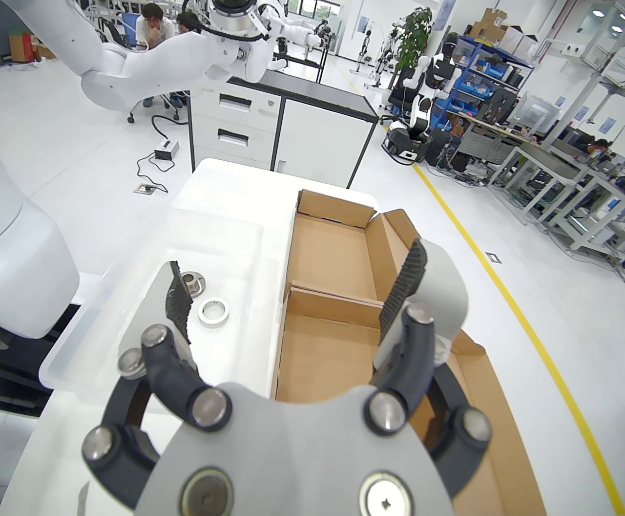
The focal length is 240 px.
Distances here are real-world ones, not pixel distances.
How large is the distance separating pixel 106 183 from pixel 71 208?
0.333 meters

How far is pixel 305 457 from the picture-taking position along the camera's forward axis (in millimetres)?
50

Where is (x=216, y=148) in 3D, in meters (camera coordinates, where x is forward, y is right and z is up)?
(1.036, -0.378, 0.442)

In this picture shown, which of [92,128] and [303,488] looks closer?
[303,488]

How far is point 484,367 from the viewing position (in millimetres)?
464

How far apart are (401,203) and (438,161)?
1.657 meters

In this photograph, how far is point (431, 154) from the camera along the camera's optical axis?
137.27 inches

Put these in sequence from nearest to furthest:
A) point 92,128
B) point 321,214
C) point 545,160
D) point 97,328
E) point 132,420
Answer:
point 132,420
point 97,328
point 321,214
point 92,128
point 545,160

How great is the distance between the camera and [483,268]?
1998 mm

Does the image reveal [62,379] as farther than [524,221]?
No

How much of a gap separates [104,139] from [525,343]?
3.850 metres

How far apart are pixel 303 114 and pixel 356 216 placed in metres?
0.530

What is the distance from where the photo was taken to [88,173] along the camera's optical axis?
178.5 centimetres

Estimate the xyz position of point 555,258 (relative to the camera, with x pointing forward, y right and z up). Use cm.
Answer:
(244.5, 288.9, -11.2)

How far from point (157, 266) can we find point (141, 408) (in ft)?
1.383

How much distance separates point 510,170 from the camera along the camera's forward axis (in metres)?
3.913

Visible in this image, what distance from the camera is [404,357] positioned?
6.7cm

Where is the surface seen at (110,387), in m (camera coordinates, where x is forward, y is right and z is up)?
(0.293, -0.247, -0.179)

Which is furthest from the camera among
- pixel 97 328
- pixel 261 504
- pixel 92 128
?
pixel 92 128

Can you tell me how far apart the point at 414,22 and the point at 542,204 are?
386.9 cm

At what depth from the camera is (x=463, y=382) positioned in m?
0.458

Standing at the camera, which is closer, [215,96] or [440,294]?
[440,294]

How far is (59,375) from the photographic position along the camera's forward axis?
11.18 inches
